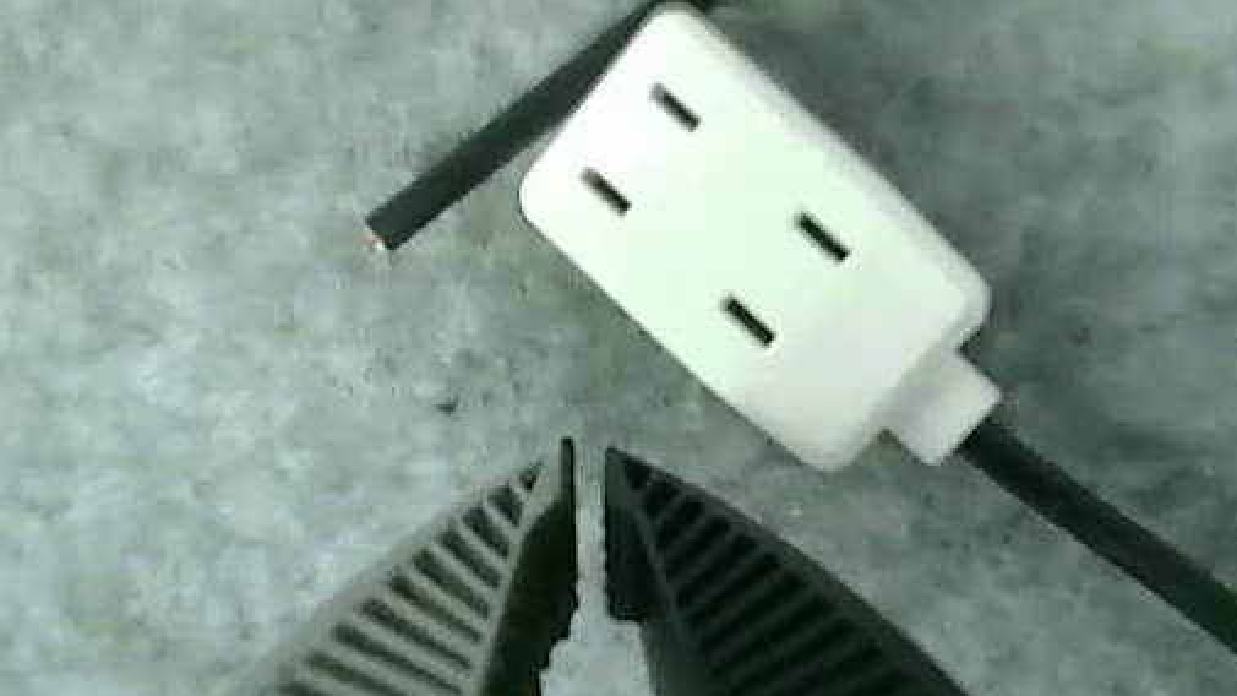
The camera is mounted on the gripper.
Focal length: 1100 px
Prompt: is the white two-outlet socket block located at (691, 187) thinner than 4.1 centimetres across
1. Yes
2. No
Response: 1.

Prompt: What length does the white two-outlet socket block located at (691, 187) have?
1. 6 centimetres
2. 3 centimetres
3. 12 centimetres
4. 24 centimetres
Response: 1.

